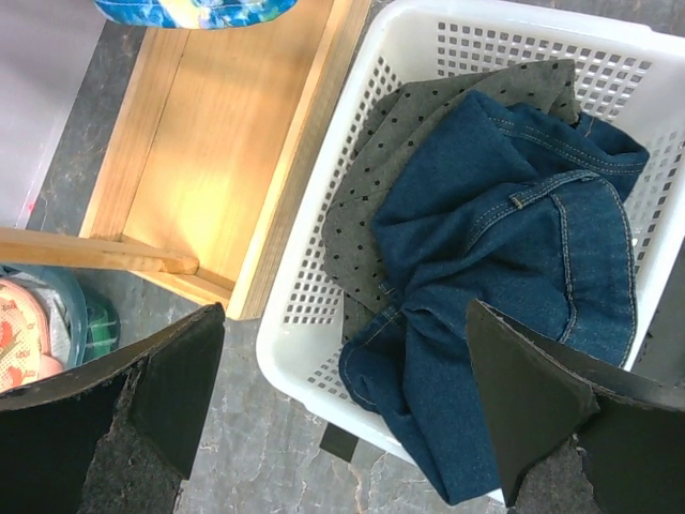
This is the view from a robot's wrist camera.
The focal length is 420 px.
- If the image were cropped to keep only x >= width / 2, would the part of the denim garment @ [503, 213] be cut out?
= no
- If a hand at the photo's centre retreats from the denim garment @ [503, 213], does it go right or left?
= left
